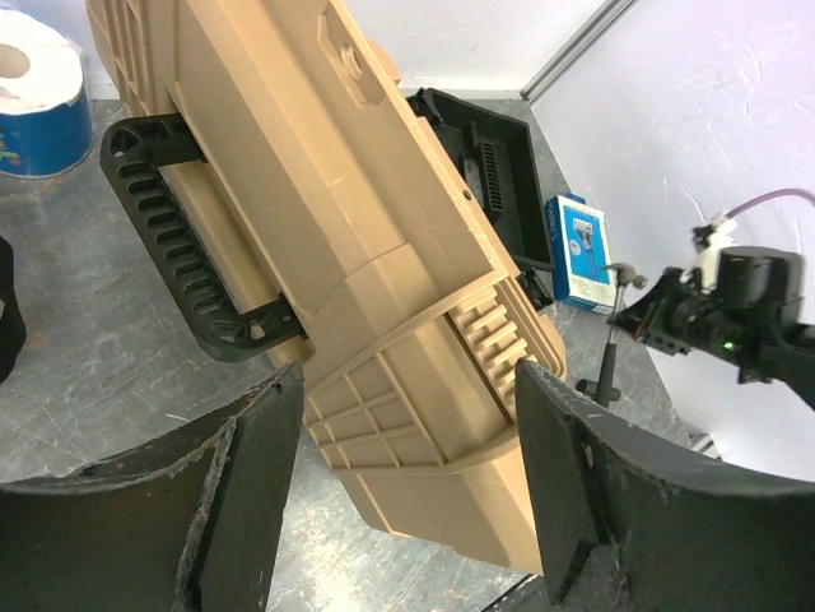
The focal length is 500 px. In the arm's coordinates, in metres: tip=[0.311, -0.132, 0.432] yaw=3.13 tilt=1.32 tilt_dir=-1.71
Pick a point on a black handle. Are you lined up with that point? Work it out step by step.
Black handle: at (140, 145)
Spot straight below the gripper: (219, 483)
Gap right in the picture ≈ -0.100 m
Gap up in the picture ≈ 0.138 m
Picture right, in the arm's axes = (cos(yaw), sin(yaw)) = (cos(3.13), sin(3.13)) = (-1.000, 0.012)
Picture up, in the arm's axes = (-sin(yaw), cos(yaw)) = (-0.012, -1.000)
Move = gap right · picture right + gap up · picture up = -0.100 · (-1.000, 0.012) + 0.138 · (-0.012, -1.000) = (0.098, -0.139) m
New position = tip + move = (0.311, -0.132) + (0.098, -0.139) = (0.409, -0.271) m
Distance to move = √(0.098² + (-0.139)²) = 0.170 m
Lined up (within 0.02 m)? 0.170 ≥ 0.02, so no
